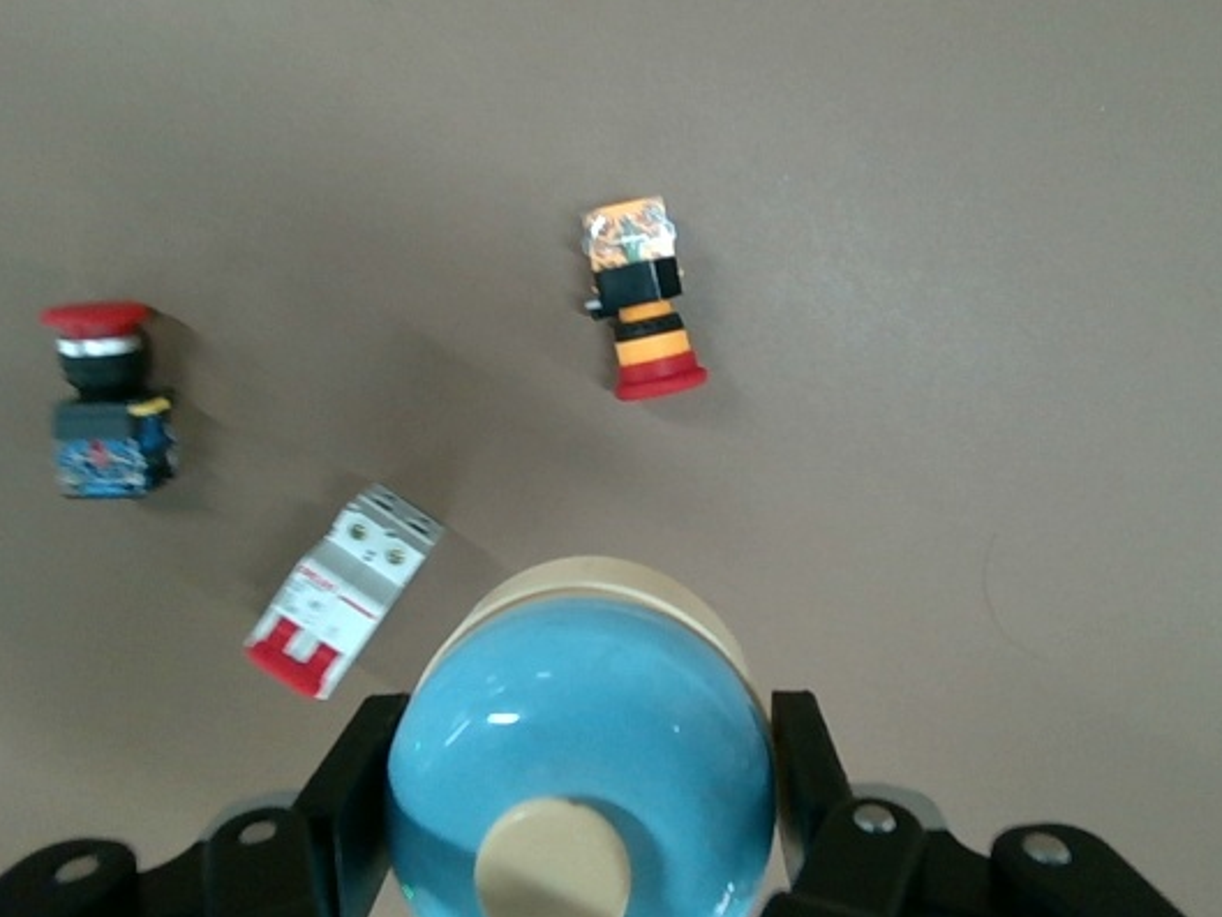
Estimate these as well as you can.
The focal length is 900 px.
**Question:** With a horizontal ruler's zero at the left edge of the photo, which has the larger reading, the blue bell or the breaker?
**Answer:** the blue bell

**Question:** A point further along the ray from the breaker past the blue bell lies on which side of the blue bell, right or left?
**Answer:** right

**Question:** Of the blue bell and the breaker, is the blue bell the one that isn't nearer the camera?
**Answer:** no

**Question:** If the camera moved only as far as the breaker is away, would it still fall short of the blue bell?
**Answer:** no

